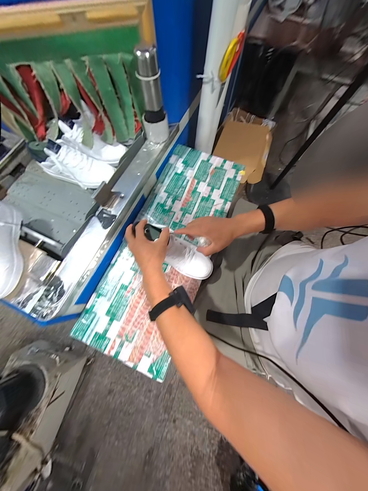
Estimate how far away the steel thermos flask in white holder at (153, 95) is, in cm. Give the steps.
Edge pixels: (143, 45), (158, 144)
True span parallel to the image plane: about 32.8 cm
Span in pixels = sqrt((158 - 143)^2 + (144 - 45)^2) = 100 px
Focal length: about 150 px
Depth = focal length * true span / span in pixels = 150 * 32.8 / 100 = 49.2 cm
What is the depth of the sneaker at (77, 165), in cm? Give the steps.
Edge pixels: (44, 149), (111, 177)
True span parallel to the image plane: about 25.9 cm
Span in pixels = sqrt((111 - 44)^2 + (177 - 149)^2) = 73 px
Depth = focal length * true span / span in pixels = 150 * 25.9 / 73 = 53.2 cm
